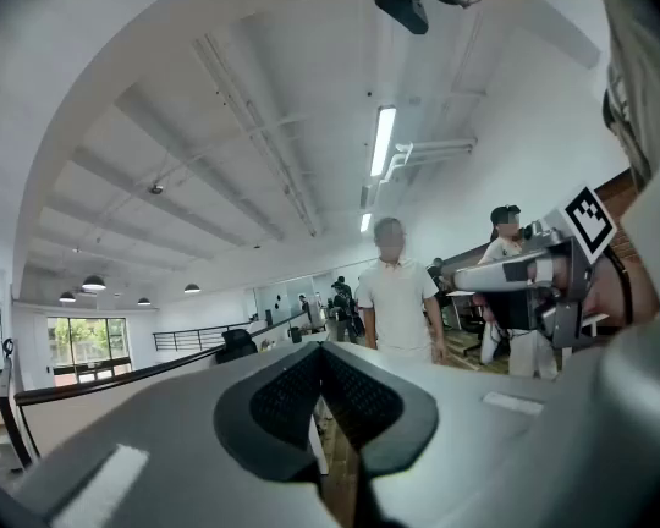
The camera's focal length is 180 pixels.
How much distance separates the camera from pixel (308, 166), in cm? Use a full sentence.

Pixel (308, 166) is at a depth of 305.0 cm.

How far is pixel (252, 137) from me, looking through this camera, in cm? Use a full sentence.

The range from the camera to pixel (252, 137) is 199.5 cm.

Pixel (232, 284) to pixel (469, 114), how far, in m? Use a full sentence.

distance from pixel (232, 284) to pixel (469, 114) is roughly 7.441 m

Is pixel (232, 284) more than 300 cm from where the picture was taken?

Yes.

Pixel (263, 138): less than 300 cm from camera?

Yes.

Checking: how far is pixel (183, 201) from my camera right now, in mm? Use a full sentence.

Looking through the camera, pixel (183, 201) is about 3167 mm away.

